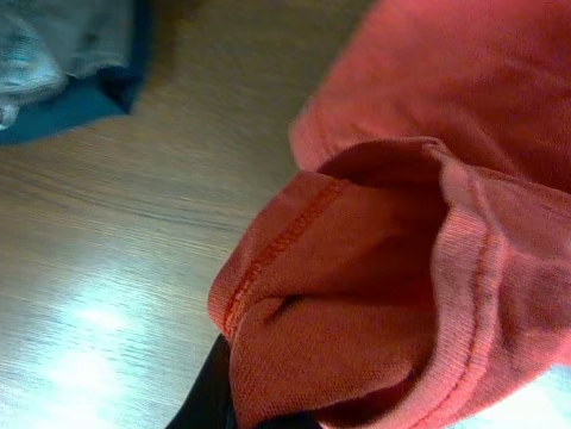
Operator: If you stretched a string from pixel 395,45 straight to pixel 163,279, how long would it be? Use centimeters. Leave out the unit.
Robot: 24.8
Operator: Say which is more distant from the camera: pixel 163,279 or pixel 118,25.
Robot: pixel 163,279
Operator: What's the distance from my viewpoint to pixel 19,398? Use centimeters. Leave out the unit.
Robot: 38.1
Operator: Range to pixel 395,45? Use centimeters. Leave out the unit.
Robot: 25.4
